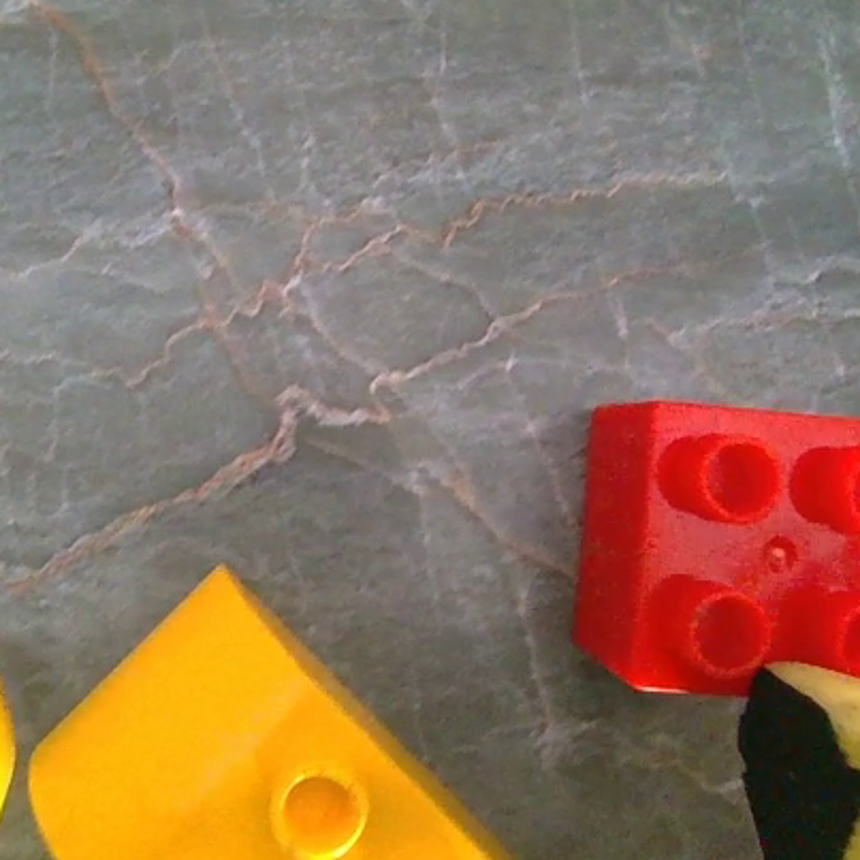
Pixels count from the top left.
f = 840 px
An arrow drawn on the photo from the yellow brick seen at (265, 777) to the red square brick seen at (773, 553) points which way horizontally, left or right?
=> right
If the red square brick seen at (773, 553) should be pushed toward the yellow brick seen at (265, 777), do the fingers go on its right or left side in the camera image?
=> right
